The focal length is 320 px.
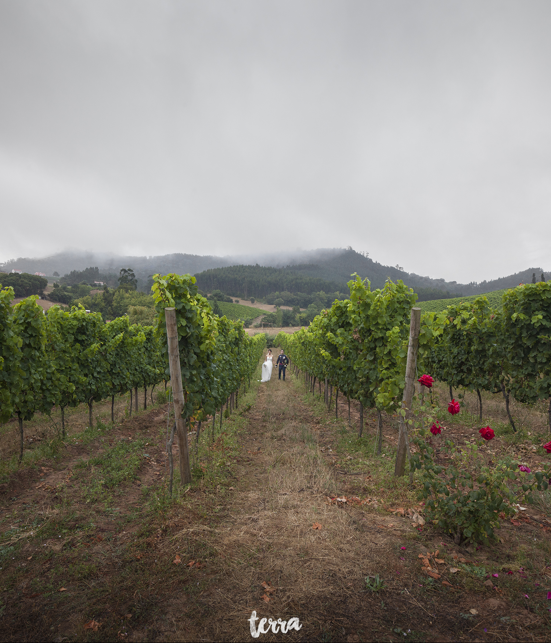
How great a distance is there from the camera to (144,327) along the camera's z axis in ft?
45.1

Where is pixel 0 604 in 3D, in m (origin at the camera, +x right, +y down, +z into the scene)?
(-2.65, 2.73, 3.07)

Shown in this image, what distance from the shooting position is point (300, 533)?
4.05m

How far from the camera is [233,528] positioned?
4211 millimetres

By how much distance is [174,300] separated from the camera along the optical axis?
17.6 ft

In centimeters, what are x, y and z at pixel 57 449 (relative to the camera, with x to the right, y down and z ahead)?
(-511, 300, 745)

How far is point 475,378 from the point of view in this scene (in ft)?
33.4

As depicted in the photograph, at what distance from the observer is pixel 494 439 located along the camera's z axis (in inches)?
328

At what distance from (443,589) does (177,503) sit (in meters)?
3.55

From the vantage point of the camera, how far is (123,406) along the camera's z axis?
14.7 metres

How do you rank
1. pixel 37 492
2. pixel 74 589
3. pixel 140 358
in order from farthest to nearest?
pixel 140 358 > pixel 37 492 > pixel 74 589

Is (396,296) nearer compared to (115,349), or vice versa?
(396,296)

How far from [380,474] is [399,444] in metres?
0.73

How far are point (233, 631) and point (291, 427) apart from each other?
693 centimetres

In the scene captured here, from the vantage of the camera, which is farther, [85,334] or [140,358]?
[140,358]

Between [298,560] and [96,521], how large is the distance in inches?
125

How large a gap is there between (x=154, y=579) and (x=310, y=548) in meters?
1.73

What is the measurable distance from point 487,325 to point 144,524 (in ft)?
33.1

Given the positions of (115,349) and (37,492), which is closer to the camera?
(37,492)

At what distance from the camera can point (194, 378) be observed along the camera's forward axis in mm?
5812

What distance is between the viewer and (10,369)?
666 centimetres

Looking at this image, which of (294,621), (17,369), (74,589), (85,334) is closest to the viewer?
(294,621)

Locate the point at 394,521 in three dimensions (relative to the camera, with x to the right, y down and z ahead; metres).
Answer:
(1.61, 2.70, 4.30)
